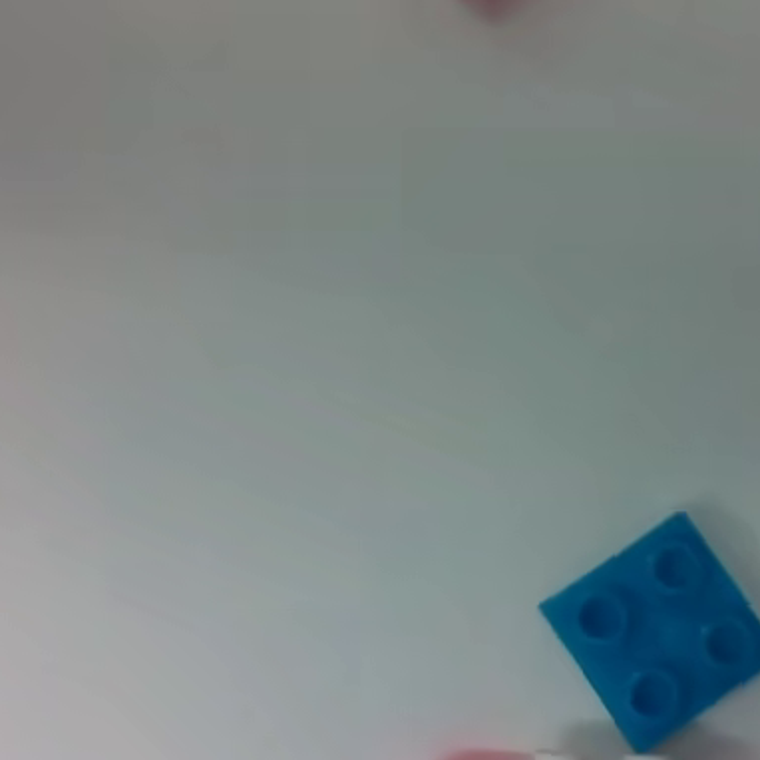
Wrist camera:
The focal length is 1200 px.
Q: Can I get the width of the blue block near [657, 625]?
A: About 0.03m
